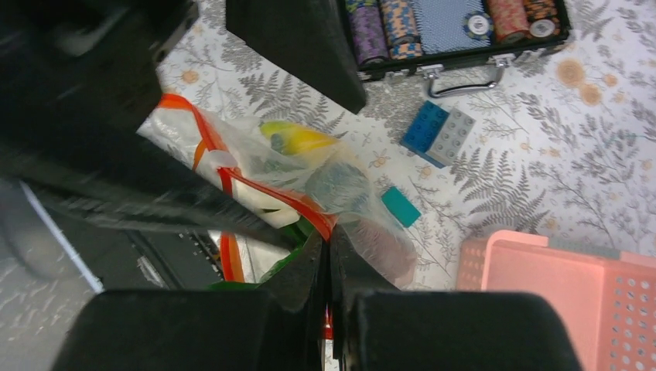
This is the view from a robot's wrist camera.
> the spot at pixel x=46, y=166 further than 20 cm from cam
no
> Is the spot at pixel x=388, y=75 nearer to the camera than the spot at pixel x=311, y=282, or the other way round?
spot at pixel x=311, y=282
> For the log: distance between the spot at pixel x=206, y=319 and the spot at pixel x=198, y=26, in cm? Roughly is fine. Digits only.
50
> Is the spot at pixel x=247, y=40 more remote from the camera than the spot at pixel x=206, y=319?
yes
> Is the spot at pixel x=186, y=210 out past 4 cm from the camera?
yes
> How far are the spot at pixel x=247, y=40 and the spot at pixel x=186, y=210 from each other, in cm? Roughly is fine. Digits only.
9
